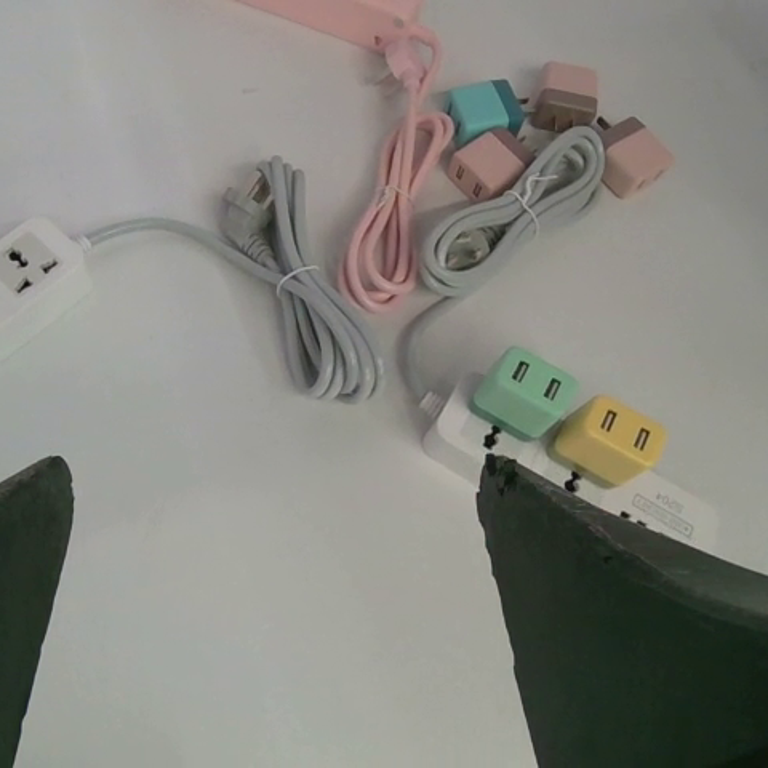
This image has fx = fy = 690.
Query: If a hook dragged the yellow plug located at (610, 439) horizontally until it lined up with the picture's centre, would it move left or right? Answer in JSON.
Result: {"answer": "left"}
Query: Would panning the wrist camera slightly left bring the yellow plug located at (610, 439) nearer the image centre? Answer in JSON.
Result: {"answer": "no"}
